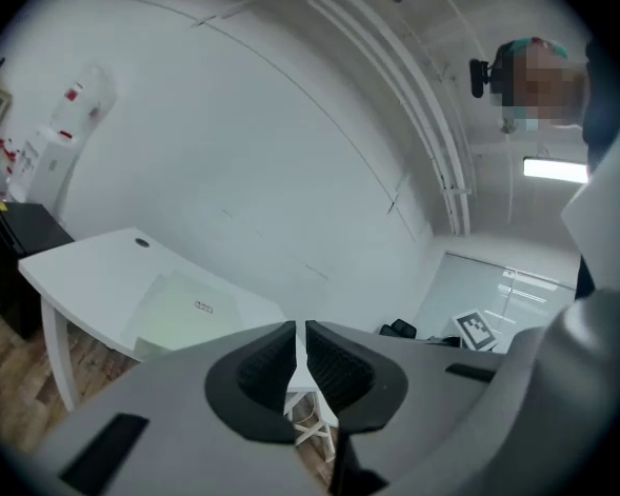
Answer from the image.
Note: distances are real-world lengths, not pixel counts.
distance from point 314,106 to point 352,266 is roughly 129.5 centimeters
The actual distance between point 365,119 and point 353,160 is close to 45.1 centimeters.
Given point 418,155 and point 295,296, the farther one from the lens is point 418,155.
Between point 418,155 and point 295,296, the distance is 208.8 centimeters.
